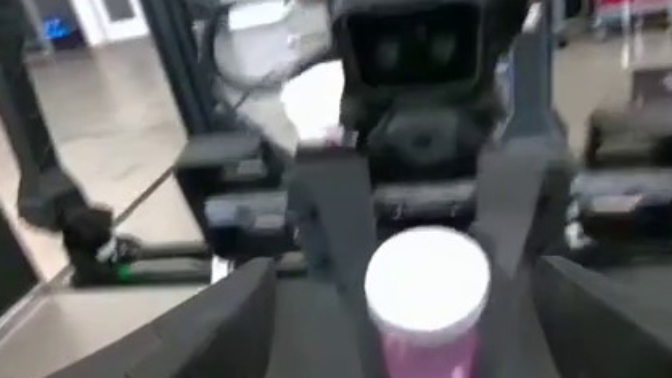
- How far does the pink bottle @ x=423, y=338 lie from the point of view of this shot in centimeters? Answer in JSON.
- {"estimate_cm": 11.0}
- Tell me the distance between the pink bottle @ x=423, y=338 and point x=164, y=224. Measure in centimeters. Answer in JSON.
- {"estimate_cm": 275.8}
- Distance between point x=669, y=87 and point x=264, y=279 please
Measure in centimeters. Answer in JSON.
- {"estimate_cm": 309.5}
- Tell me the distance between point x=467, y=369 and point x=13, y=277. Measure in centimeters. Answer in JSON.
- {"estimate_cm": 253.8}
- In terms of distance to the camera, which is greater: point x=13, y=277 or point x=618, y=147? Answer in JSON.
- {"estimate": "point x=13, y=277"}
